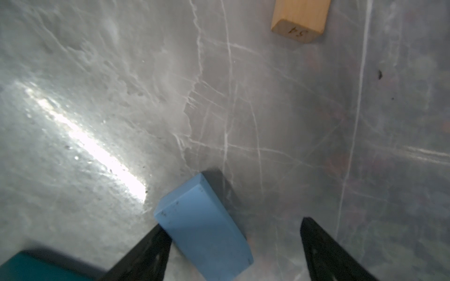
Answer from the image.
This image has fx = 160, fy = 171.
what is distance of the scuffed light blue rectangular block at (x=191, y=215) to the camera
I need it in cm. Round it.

8

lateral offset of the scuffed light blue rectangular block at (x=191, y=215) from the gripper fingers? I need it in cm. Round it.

2 to the left

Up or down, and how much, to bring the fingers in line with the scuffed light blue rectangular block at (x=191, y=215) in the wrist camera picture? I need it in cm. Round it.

2 up

